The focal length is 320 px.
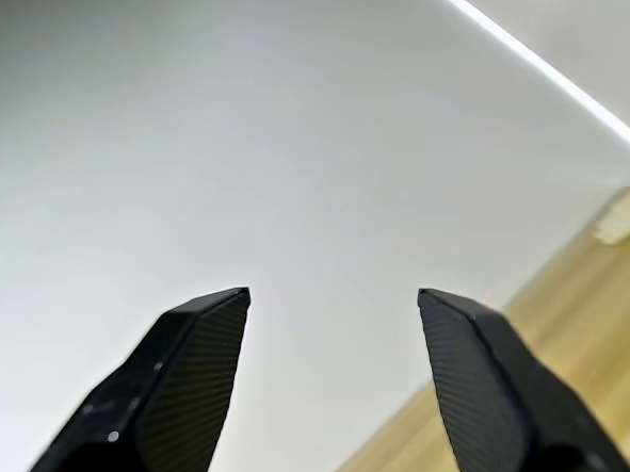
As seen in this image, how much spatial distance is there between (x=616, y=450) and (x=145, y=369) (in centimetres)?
7.8

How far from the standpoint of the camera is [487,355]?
0.199 ft

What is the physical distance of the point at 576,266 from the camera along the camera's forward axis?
0.533 meters

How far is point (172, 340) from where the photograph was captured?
0.064 metres

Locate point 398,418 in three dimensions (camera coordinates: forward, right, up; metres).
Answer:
(0.511, 0.138, -0.302)

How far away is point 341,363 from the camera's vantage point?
1.723 feet

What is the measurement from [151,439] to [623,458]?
74 mm

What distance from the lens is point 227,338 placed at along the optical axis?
0.084 metres

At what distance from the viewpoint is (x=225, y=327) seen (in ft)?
0.270

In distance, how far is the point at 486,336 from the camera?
0.063m

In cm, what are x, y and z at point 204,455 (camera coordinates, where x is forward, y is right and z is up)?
(6.8, -2.4, -4.8)

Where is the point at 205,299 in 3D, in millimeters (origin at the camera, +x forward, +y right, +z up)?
(83, -28, -17)

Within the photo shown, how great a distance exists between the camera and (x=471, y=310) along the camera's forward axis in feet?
0.232

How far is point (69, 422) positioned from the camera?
1.99 inches
